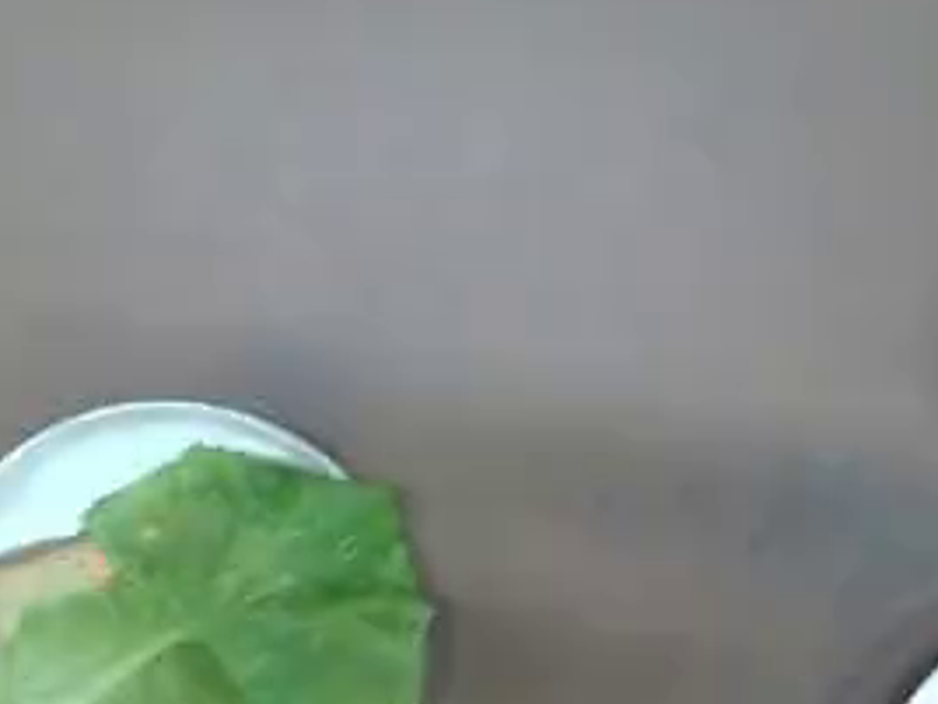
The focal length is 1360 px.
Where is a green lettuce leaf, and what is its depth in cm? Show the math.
Pixel: (260, 614)
Edge pixels: (35, 608), (427, 621)
Apparent span = √((427 - 35)² + (621 - 608)²) = 392 px
Real span ≈ 13.9 cm
Distance = focal length · real span / apparent span = 1360 · 13.9 / 392 = 48.2 cm
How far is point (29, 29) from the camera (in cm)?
49.3
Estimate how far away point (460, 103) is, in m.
0.491
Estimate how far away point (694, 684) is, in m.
0.510
